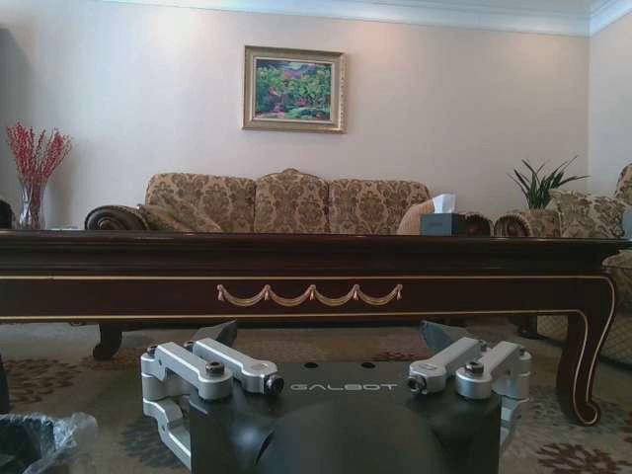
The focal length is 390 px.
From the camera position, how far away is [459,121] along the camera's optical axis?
319.6 centimetres

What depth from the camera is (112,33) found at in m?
2.91

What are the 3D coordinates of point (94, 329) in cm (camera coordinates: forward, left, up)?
(203.6, 114.9, -47.7)

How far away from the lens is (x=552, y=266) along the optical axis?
1014 millimetres

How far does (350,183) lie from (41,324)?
2.10 m

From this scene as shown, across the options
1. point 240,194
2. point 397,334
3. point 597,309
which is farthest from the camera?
point 240,194

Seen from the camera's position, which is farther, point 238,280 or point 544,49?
point 544,49

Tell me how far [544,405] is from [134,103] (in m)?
3.11

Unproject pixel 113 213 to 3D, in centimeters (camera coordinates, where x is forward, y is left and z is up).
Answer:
(203.5, 104.7, 13.6)

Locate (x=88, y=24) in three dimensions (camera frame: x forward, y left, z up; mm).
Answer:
(2886, 1677, 1624)

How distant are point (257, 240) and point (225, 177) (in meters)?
2.02

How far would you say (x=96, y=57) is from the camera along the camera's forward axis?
2.89 metres

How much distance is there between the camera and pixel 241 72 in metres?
3.01

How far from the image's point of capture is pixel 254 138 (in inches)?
119.17

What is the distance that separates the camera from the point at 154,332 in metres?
2.00

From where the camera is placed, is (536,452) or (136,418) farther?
(136,418)

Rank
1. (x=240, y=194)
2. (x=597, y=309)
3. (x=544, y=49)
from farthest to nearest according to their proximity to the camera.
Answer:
(x=544, y=49), (x=240, y=194), (x=597, y=309)

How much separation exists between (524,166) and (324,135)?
5.670 ft

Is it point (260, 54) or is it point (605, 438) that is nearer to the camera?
point (605, 438)

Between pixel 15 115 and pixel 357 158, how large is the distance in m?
2.59

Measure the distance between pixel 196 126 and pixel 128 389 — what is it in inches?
87.18

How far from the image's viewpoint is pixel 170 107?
2.95 meters

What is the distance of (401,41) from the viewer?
10.348 ft
